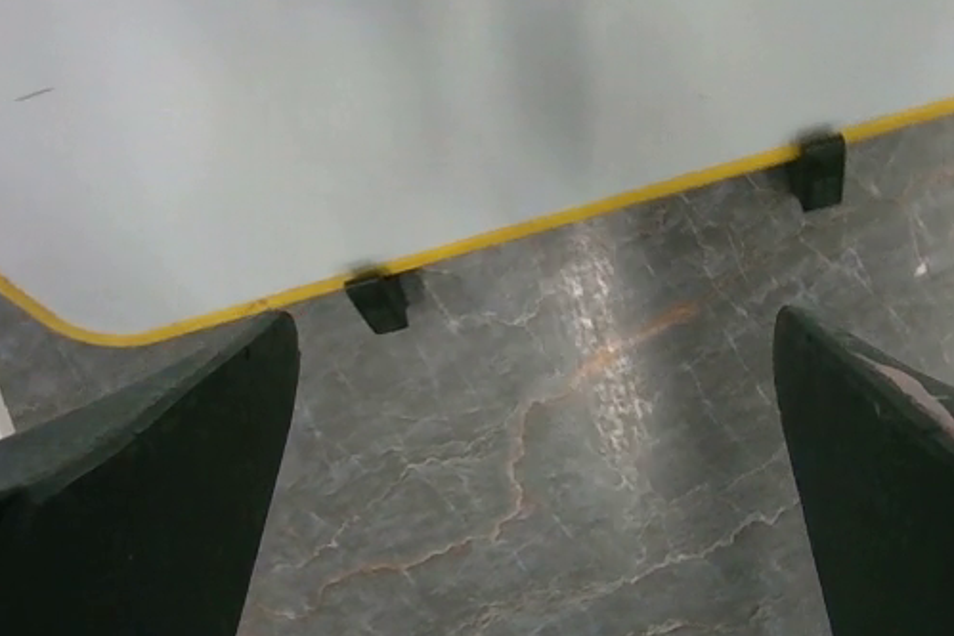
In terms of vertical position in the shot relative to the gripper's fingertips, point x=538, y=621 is further down.
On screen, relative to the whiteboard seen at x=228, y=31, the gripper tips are lower.
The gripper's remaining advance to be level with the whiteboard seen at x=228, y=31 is 93 millimetres.
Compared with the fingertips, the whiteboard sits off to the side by 78 millimetres left.
